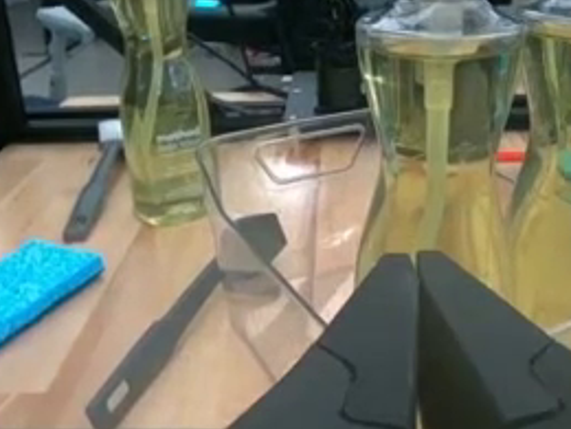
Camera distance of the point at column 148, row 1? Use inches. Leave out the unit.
20
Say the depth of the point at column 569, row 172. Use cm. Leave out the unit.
28
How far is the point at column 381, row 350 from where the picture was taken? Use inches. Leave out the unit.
3
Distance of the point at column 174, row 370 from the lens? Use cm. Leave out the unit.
40
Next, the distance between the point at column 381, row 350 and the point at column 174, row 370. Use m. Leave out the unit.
0.35
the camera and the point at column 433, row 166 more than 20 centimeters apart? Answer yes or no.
yes
